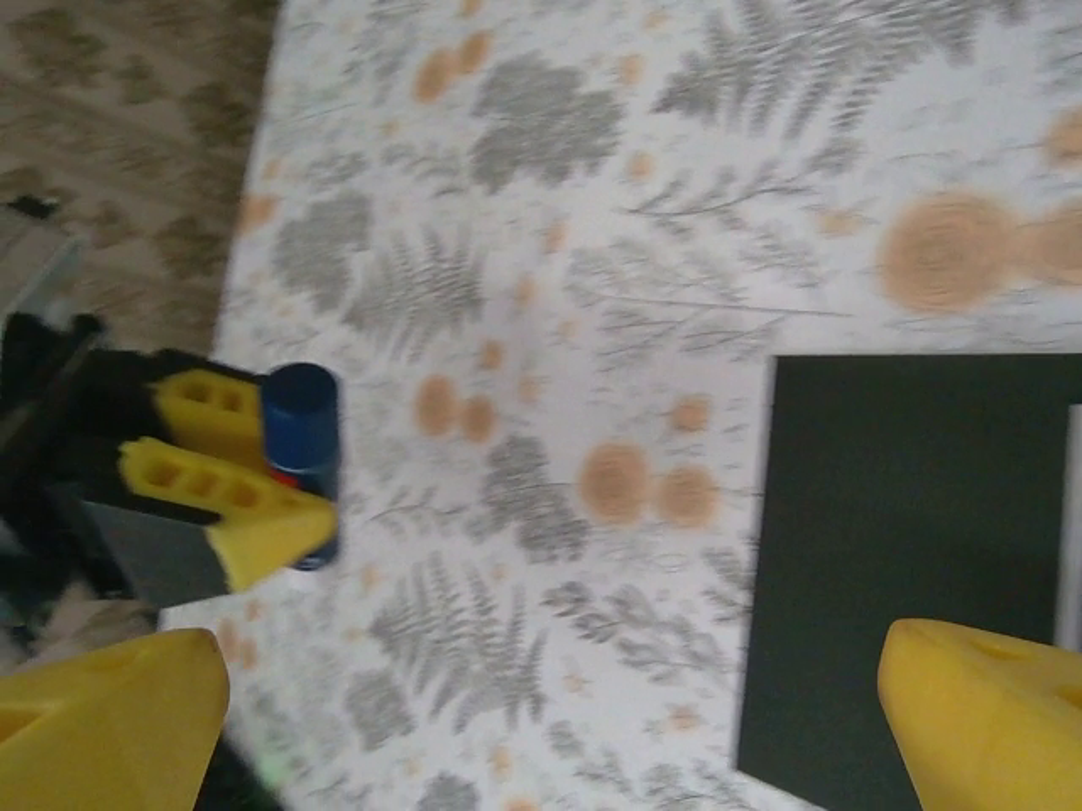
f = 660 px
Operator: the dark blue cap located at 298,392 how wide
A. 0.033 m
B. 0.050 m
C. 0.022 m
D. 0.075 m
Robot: C. 0.022 m
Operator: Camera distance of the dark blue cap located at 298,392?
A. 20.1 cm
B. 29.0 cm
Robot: A. 20.1 cm
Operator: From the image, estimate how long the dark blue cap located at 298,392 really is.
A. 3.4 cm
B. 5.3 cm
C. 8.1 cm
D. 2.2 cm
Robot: A. 3.4 cm
